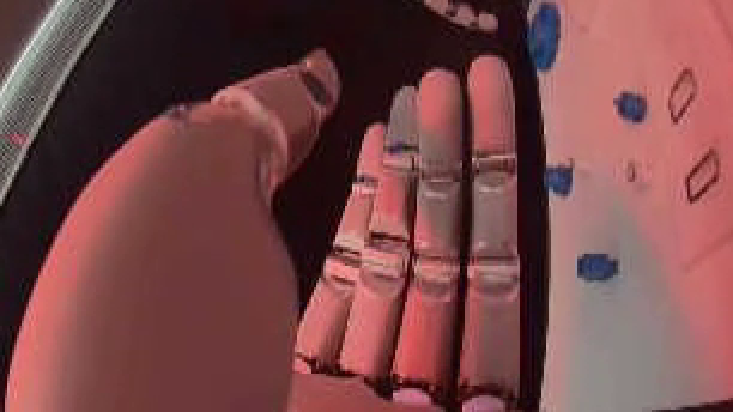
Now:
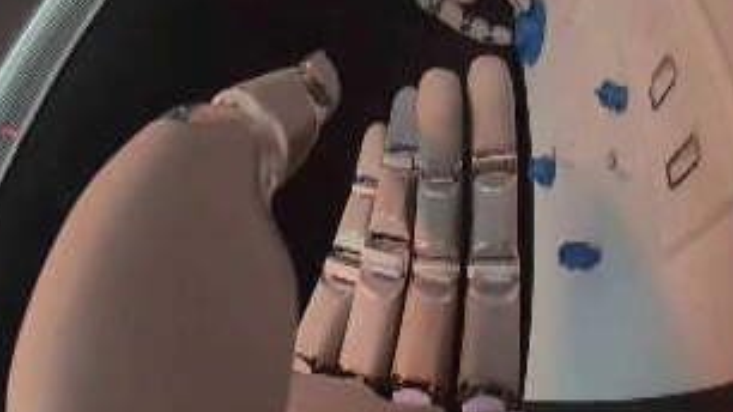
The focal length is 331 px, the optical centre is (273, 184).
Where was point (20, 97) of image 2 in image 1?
[27, 102]
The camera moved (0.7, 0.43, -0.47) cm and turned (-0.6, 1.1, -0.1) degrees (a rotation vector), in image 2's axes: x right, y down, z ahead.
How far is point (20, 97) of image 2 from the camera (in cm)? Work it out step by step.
Same point in image 1: (27, 102)
Lens distortion: too large to triangulate
Estimated depth ≈ 92.2 cm
